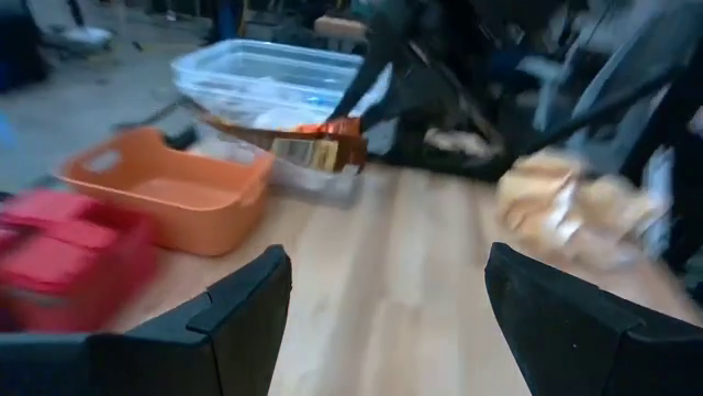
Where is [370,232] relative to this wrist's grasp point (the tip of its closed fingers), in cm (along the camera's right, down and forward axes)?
(1.1, 2.2, 36.4)

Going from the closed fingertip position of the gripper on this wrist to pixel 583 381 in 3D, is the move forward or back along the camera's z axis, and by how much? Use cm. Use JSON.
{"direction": "back", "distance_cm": 4.3}

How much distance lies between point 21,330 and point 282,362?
0.677ft

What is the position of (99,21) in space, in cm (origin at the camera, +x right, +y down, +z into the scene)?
(-301.0, -211.6, 414.2)

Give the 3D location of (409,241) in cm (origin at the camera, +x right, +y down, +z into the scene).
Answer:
(7.1, 5.2, 46.6)

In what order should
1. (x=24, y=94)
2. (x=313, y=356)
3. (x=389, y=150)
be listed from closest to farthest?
(x=313, y=356) < (x=389, y=150) < (x=24, y=94)

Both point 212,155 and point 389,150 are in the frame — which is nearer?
point 212,155

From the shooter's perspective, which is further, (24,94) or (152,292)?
(24,94)

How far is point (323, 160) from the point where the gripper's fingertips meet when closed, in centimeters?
14.7

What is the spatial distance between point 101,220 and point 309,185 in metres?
0.24

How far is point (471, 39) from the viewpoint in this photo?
22.6 centimetres

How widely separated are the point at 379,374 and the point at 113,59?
4.25 meters

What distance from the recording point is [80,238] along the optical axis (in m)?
0.28

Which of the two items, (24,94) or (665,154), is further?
(24,94)

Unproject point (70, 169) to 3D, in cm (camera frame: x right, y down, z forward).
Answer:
(-31.3, -3.5, 38.8)

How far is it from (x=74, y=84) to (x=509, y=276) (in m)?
3.80

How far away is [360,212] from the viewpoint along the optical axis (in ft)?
1.67

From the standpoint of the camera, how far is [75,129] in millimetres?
2315

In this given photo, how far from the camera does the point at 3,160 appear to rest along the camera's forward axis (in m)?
1.94

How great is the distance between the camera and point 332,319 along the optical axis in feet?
1.17

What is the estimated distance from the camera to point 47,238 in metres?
0.27

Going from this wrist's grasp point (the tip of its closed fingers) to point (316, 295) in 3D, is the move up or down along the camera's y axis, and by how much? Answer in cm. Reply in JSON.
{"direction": "down", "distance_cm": 8.1}

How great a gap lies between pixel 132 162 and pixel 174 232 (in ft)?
0.53

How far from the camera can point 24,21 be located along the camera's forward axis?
270.5 centimetres

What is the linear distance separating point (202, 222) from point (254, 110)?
0.16 metres

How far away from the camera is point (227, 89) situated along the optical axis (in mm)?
439

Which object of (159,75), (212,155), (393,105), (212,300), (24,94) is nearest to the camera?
(212,300)
